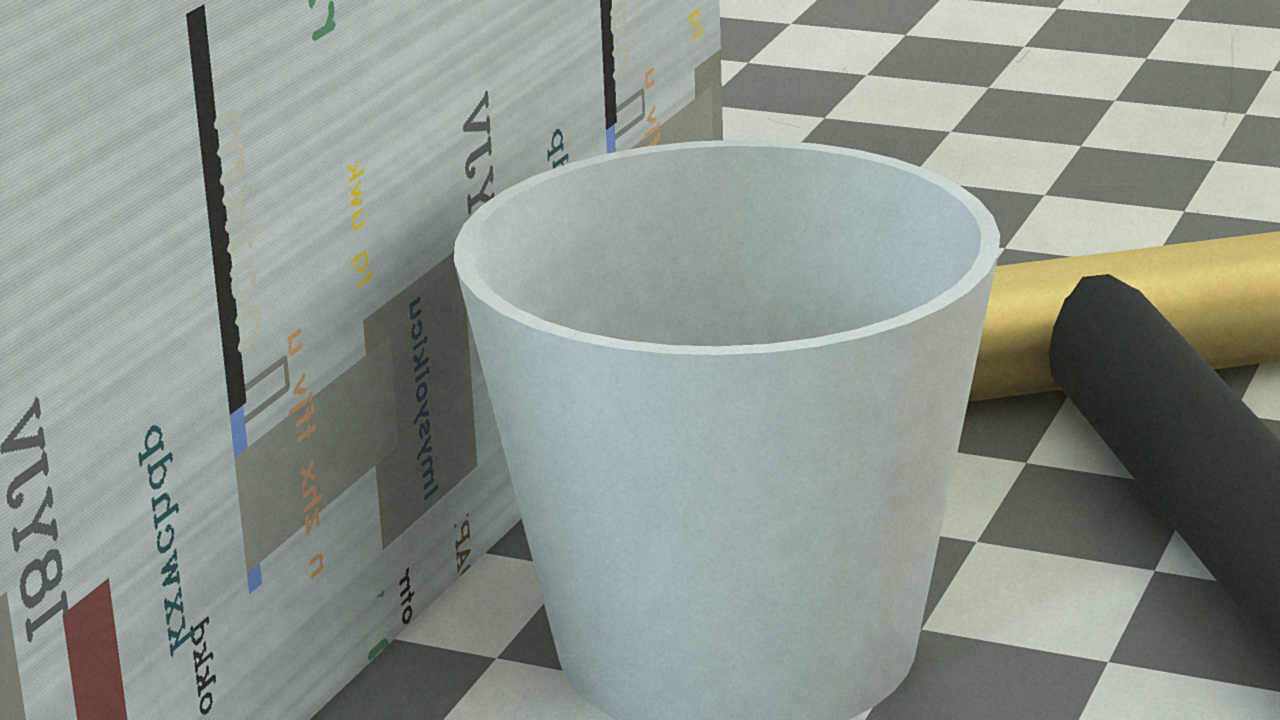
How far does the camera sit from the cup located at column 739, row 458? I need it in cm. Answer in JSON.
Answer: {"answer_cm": 45}
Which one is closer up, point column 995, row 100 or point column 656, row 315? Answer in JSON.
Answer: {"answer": "point column 656, row 315"}
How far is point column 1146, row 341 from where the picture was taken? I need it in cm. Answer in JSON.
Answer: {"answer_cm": 55}
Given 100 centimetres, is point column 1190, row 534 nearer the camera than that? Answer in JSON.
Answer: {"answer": true}
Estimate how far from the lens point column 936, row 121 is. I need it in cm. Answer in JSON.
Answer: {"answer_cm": 74}
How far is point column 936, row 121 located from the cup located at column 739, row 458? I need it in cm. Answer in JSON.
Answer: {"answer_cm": 30}
